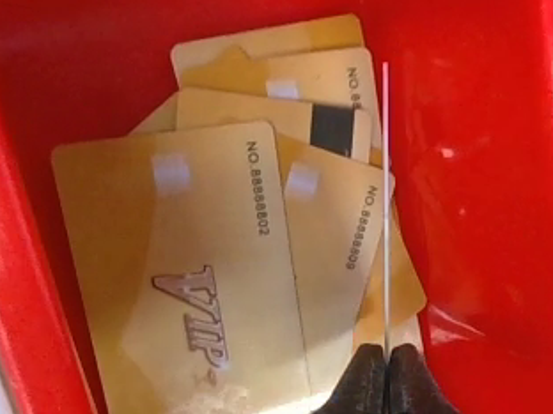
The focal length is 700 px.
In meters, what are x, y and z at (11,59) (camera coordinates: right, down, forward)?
(-0.058, -0.032, 0.171)

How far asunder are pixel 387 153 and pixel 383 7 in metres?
0.039

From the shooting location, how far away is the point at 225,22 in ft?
0.610

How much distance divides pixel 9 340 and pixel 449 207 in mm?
117

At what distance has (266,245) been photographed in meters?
0.187

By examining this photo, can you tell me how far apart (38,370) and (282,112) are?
0.099 m

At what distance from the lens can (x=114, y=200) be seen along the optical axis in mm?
174

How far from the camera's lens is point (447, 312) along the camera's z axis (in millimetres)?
199

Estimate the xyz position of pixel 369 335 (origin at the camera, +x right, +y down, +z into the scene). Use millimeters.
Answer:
(27, 38, 201)

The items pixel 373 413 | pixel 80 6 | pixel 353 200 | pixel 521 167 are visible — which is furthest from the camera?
pixel 353 200

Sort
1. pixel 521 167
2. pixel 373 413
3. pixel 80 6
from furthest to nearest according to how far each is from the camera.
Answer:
pixel 80 6, pixel 521 167, pixel 373 413

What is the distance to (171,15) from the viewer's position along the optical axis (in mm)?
182

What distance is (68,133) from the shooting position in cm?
17.5

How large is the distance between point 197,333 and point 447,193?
0.075 metres

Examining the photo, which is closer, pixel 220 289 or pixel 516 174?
pixel 516 174

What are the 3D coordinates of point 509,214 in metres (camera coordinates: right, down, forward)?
(0.056, 0.002, 0.162)

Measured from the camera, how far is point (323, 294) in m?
0.194

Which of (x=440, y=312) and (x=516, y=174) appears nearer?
(x=516, y=174)

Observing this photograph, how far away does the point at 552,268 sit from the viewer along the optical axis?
0.152 meters

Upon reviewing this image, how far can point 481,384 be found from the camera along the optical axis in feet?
0.623

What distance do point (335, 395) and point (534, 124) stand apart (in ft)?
0.249

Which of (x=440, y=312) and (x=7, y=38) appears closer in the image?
(x=7, y=38)

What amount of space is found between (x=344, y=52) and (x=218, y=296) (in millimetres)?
74
